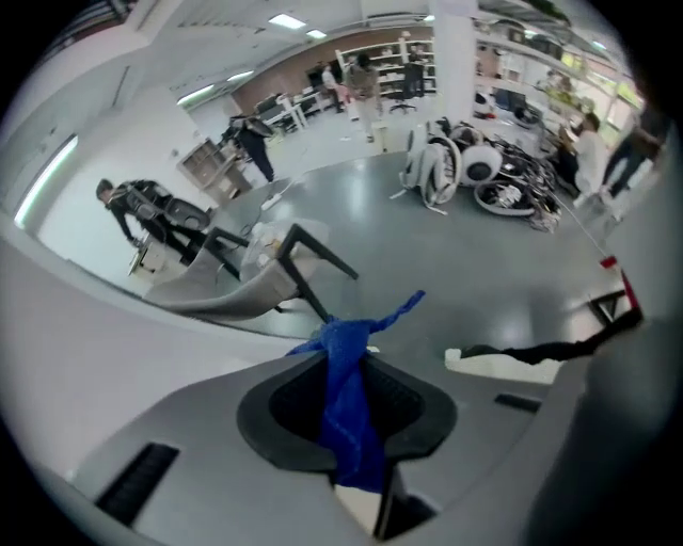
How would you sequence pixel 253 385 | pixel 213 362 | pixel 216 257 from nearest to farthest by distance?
pixel 253 385 → pixel 213 362 → pixel 216 257

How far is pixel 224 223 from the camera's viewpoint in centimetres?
211.2

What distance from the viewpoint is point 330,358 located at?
9.1 centimetres

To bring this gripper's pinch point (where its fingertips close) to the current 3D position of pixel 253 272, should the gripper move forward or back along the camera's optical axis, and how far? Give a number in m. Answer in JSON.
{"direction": "forward", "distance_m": 0.565}

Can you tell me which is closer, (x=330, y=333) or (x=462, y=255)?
(x=330, y=333)

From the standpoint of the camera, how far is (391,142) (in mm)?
1893

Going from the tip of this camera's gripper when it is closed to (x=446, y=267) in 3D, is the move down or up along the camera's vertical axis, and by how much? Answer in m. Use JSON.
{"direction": "up", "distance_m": 0.091}

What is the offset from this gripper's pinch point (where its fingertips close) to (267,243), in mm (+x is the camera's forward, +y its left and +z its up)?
(406, 261, 157)

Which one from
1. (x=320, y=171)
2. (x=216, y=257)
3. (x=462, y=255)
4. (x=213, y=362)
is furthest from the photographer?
(x=320, y=171)

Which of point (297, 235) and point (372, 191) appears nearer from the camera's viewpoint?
point (297, 235)

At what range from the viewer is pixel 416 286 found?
2.714ft

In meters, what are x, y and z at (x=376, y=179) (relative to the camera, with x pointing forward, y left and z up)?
(1.385, -0.331, 0.899)

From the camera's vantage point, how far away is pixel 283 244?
0.392 m

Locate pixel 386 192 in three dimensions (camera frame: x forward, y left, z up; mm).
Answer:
(1251, -385, 691)

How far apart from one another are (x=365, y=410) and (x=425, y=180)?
1.227 metres

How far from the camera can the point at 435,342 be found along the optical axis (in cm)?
66.9

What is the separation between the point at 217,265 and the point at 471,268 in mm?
1302

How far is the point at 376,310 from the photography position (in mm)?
831

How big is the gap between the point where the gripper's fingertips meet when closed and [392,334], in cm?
72.8

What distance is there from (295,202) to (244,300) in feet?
5.137

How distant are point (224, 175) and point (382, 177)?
309.3 centimetres

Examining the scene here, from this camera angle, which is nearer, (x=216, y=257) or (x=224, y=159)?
(x=216, y=257)

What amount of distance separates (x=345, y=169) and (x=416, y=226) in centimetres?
120.8

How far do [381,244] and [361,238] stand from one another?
6.19 inches

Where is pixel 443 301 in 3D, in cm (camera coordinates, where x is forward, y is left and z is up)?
(74.7, -52.9, -14.3)

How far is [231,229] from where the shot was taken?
189.7 centimetres

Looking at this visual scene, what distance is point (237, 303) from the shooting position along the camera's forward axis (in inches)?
13.84
